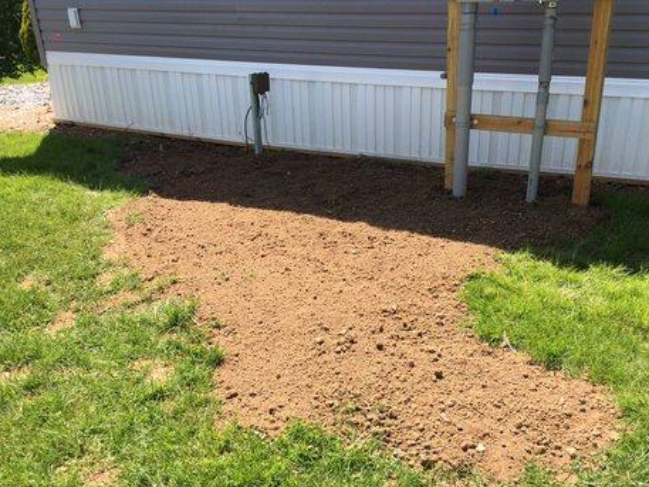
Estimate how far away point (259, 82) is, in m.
7.098
